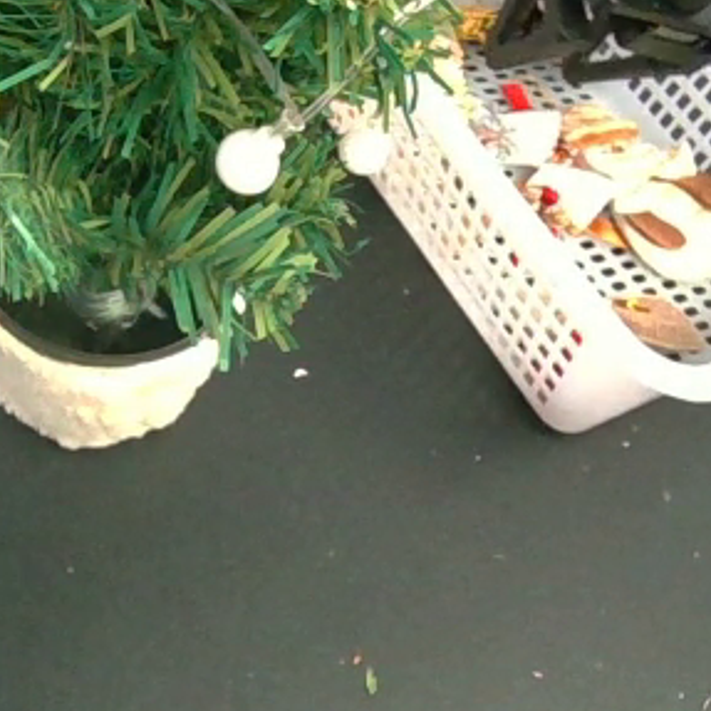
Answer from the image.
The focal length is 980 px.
Prompt: What's the depth to the white ball at pixel (x=251, y=154)? Report lengths in inches. No need to be exact. Spell it out.
Response: Nine inches.

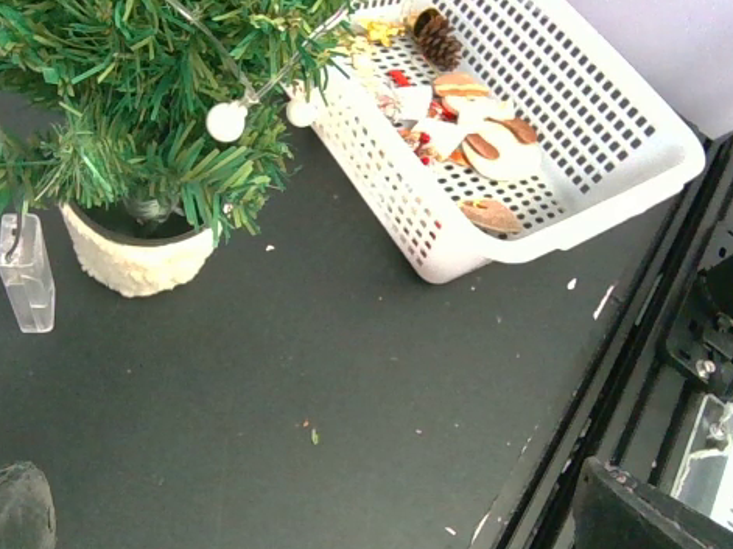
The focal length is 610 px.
Prompt: What's the depth to the white basket at pixel (x=620, y=151)? Report lengths in inches. No need to be exact. Spell it out.
Response: Twenty inches.

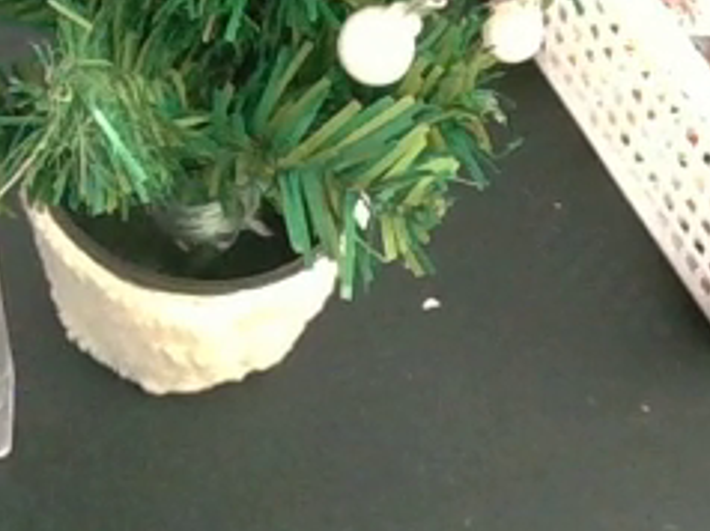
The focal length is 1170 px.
Prompt: What's the depth to the pot at pixel (x=174, y=335)? Report lengths in inches. No need to be exact. Spell it out.
Response: Fourteen inches.

